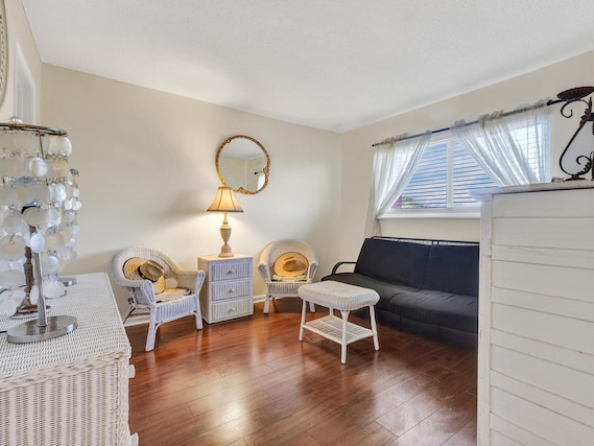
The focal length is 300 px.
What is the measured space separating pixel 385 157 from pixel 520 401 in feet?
10.2

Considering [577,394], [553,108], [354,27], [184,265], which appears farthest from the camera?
[184,265]

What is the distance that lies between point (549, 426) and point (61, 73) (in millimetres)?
3900

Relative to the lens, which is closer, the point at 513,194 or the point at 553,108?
the point at 513,194

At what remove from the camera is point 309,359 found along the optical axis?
230cm

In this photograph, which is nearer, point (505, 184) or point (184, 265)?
point (505, 184)

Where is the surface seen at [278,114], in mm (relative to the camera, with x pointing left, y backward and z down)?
(238, -3824, -1371)

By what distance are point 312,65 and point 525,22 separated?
151 centimetres

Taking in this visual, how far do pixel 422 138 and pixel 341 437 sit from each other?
302 cm

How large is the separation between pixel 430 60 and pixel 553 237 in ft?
6.80

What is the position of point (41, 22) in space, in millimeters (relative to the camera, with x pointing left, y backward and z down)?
(1747, -2075, -1369)

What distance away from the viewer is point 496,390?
1143mm

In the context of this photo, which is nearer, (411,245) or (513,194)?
(513,194)

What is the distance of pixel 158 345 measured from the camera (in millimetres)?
2558

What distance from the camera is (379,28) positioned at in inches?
82.3

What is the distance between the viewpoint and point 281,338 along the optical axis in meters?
2.70

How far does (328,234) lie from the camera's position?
15.0 feet

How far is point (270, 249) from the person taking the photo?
149 inches

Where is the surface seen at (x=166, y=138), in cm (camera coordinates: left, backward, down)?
(137, -317, -88)

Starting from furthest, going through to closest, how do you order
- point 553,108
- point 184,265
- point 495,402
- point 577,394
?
point 184,265 > point 553,108 > point 495,402 > point 577,394

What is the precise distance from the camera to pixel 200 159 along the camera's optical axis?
3.39m

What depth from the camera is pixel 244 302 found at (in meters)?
3.29

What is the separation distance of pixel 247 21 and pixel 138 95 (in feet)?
5.20
